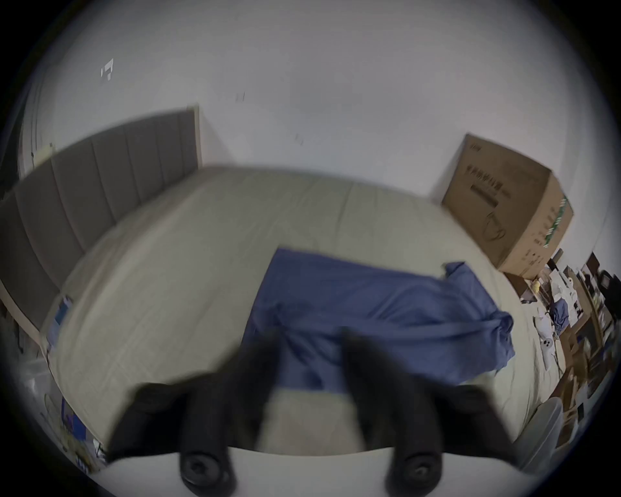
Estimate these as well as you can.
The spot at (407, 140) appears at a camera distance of 30.3 in.
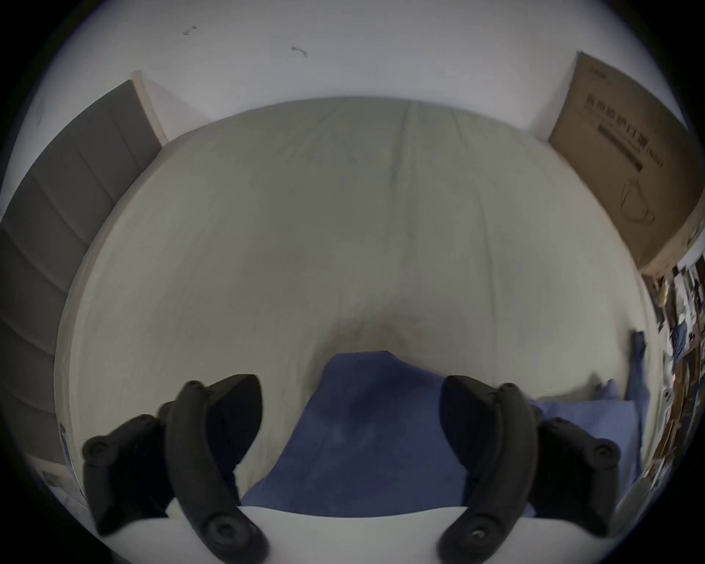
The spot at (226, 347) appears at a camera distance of 5.3 in.
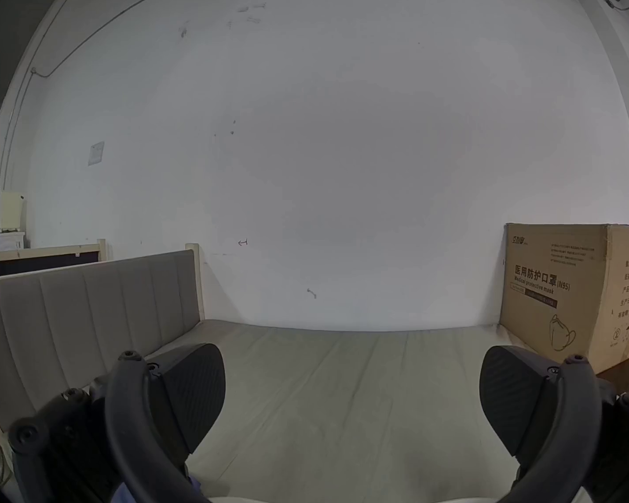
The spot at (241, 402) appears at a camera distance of 23.4 in.
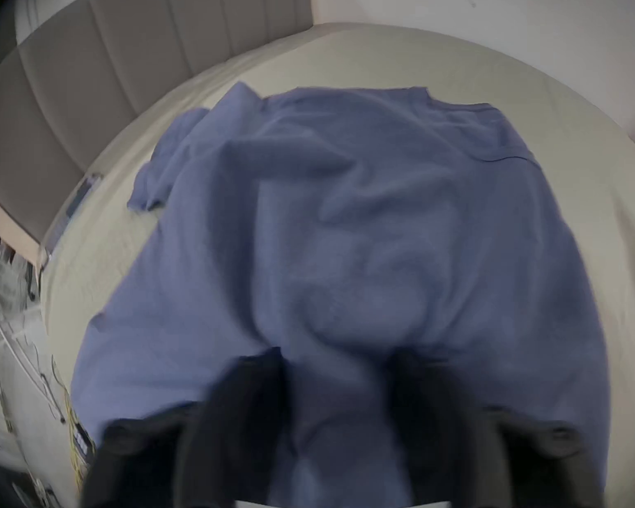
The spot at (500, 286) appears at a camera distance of 5.2 in.
